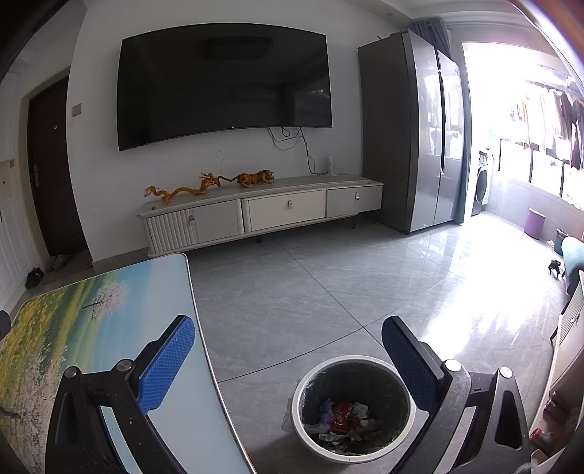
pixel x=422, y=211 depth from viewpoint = 1.63 m
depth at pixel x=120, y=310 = 0.31 m
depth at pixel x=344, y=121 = 1.69 m
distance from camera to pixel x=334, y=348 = 0.79 m
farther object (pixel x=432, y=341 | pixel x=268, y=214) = pixel x=268, y=214
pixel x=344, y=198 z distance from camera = 1.64 m
